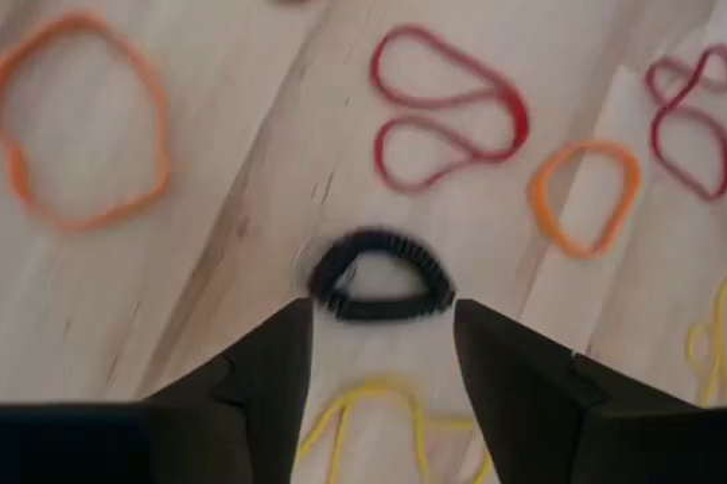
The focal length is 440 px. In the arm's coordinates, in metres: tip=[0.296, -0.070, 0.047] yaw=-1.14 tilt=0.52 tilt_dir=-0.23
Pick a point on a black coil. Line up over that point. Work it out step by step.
Black coil: at (365, 241)
Spot straight below the gripper: (328, 305)
Error right in the image ≈ 0.015 m
Error up in the image ≈ 0.024 m
Image right, in the arm's axes = (cos(yaw), sin(yaw)) = (cos(-1.14), sin(-1.14)) = (0.418, -0.909)
Image up, in the arm's axes = (-sin(yaw), cos(yaw)) = (0.909, 0.418)
Move = error right × image right + error up × image up = 0.015 × (0.418, -0.909) + 0.024 × (0.909, 0.418) = (0.028, -0.004) m
New position = tip + move = (0.296, -0.070) + (0.028, -0.004) = (0.324, -0.074) m
Distance to move = √(0.028² + (-0.004)²) = 0.028 m
Lined up before the move (within 0.02 m)? 0.028 ≥ 0.02, so no
